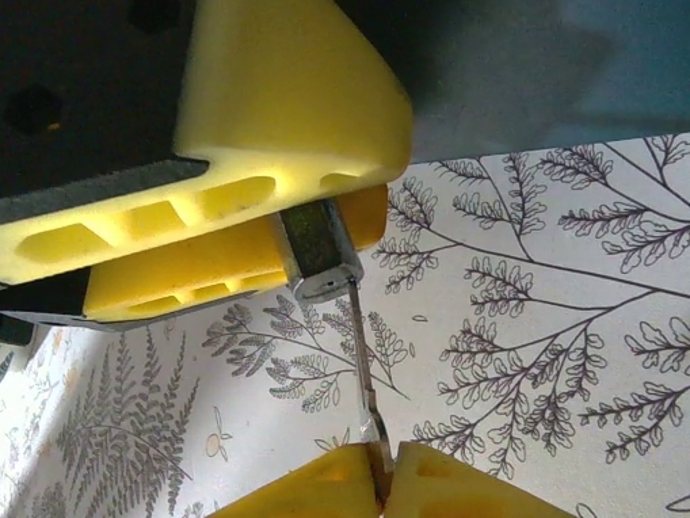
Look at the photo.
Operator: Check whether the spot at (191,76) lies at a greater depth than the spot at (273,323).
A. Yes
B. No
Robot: B. No
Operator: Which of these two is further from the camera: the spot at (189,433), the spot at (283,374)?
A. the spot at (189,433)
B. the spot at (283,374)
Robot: A. the spot at (189,433)
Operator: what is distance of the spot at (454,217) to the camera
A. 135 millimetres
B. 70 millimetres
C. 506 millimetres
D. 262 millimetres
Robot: A. 135 millimetres
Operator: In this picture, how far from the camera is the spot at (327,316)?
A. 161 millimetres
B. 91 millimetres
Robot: A. 161 millimetres
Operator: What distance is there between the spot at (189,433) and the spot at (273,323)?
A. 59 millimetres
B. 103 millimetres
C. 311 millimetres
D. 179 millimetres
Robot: A. 59 millimetres
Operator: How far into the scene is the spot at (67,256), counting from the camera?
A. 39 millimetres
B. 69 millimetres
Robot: B. 69 millimetres
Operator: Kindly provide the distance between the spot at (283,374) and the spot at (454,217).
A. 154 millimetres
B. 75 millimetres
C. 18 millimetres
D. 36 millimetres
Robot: B. 75 millimetres
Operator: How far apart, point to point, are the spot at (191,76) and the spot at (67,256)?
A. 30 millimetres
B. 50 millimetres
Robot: A. 30 millimetres
